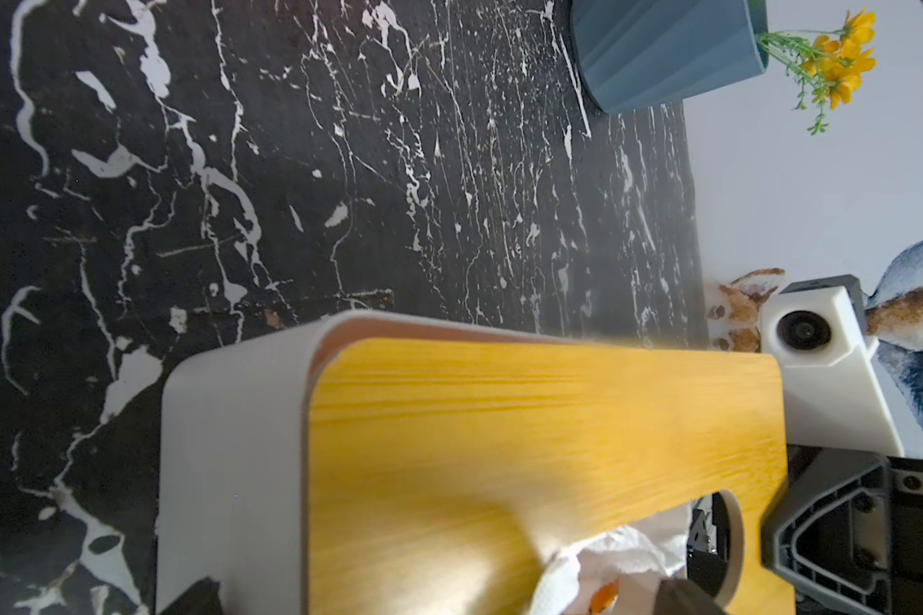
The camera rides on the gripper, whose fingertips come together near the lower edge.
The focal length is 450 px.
Operator: Please tell me if, in the camera image, the end effector must shift up or down to be aimed at the blurred lid at (442, 603).
Robot: Camera frame says up.
Operator: Tell me the distance from the viewpoint to the blurred lid at (442, 603). Report lengths in cm.
Robot: Looks like 8.3 cm.
